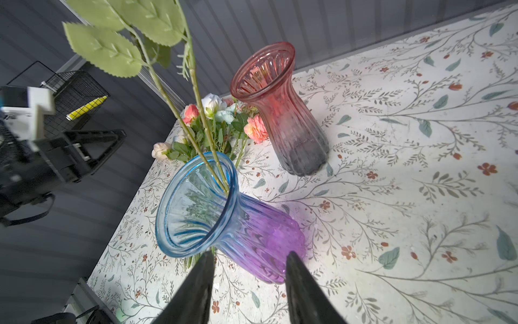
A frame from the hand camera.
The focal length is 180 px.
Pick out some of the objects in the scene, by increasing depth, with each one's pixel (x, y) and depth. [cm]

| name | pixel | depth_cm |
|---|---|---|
| yellow marker | [74, 115] | 49.3 |
| artificial flower bouquet | [232, 122] | 52.4 |
| black wire basket | [77, 96] | 60.9 |

